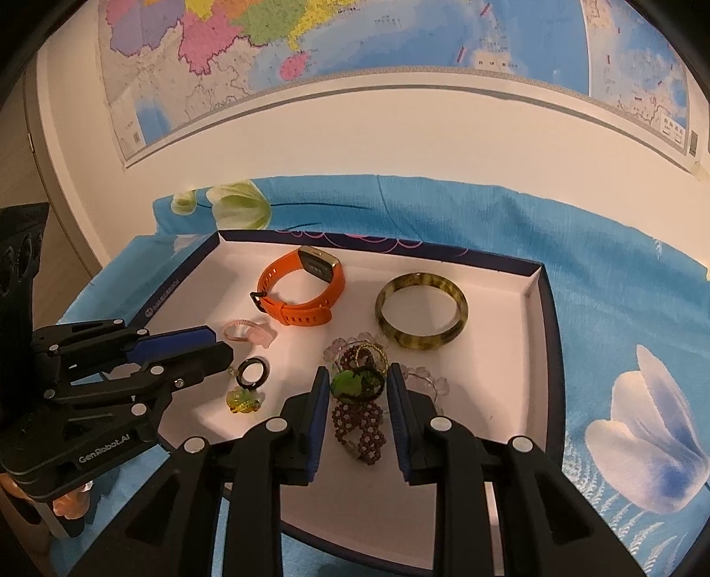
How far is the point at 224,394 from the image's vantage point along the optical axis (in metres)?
0.155

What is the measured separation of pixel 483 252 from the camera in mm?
171

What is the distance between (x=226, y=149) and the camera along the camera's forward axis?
0.960 feet

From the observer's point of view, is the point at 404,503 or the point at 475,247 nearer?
the point at 404,503

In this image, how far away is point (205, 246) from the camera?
0.242 m

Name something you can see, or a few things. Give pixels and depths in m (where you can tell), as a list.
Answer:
- clear bead strand (427, 383)
- dark ring (253, 372)
- yellow-green charm (242, 399): 0.143 m
- green pendant (351, 385): 0.122 m
- maroon beaded bracelet (360, 427)

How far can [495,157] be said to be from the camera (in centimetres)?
19.7

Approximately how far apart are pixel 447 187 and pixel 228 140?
280 mm

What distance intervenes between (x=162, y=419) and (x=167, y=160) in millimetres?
432

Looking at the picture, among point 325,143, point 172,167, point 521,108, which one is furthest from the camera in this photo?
point 172,167

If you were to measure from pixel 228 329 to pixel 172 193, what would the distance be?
39.3cm

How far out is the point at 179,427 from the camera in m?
0.140

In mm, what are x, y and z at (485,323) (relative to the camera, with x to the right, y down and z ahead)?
(85, 11, 166)

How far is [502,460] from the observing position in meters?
0.065

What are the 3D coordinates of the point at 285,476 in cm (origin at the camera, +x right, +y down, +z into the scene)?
(-2.0, 4.9, 6.6)

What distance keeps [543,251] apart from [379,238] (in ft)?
0.516

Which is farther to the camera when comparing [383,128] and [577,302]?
[383,128]

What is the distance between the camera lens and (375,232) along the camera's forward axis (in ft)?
0.882
